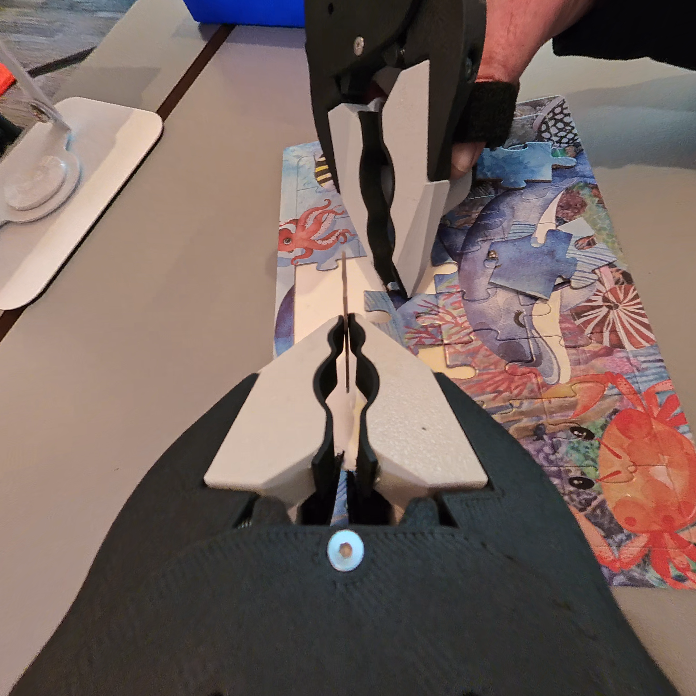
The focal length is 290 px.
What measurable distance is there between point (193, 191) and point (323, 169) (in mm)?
114

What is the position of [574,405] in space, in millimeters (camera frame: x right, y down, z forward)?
(119, 30, 154)

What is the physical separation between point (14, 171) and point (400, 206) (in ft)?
1.328

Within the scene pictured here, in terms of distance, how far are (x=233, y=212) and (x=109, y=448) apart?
19.2cm

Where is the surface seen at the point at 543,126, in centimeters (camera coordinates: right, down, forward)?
(14.1, -16.0, 21.1)

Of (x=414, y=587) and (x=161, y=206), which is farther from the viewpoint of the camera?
(x=161, y=206)

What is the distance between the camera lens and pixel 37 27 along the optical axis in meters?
2.132

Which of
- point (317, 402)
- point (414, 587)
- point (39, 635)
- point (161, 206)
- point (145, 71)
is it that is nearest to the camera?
point (414, 587)

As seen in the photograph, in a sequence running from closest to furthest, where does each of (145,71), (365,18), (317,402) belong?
(317,402)
(365,18)
(145,71)

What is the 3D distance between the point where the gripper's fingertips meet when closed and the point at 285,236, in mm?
107

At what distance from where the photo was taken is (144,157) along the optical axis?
272 mm

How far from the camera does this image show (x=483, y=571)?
0.153 feet

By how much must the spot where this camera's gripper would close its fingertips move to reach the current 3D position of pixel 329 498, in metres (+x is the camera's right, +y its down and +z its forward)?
(-0.010, 0.098, 0.008)

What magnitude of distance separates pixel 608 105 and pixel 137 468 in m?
0.403

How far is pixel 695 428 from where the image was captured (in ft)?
0.468

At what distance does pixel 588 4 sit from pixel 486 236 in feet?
0.357

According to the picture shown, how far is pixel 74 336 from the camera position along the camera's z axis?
0.225 m

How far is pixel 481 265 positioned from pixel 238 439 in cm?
17.8

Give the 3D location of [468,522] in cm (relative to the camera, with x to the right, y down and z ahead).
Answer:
(2.3, 3.4, 5.7)

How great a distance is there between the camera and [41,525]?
183 millimetres

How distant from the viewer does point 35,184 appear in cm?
27.1

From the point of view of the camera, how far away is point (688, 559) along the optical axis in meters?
0.128

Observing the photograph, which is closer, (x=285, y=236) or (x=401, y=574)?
(x=401, y=574)

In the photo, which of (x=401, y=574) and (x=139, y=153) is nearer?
(x=401, y=574)

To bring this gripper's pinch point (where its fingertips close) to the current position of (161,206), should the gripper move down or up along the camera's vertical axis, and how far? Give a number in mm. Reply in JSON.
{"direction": "up", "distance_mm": 106}

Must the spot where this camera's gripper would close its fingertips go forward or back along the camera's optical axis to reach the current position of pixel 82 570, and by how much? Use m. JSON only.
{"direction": "forward", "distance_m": 0.019}

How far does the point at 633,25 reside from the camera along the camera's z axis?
14.9 centimetres
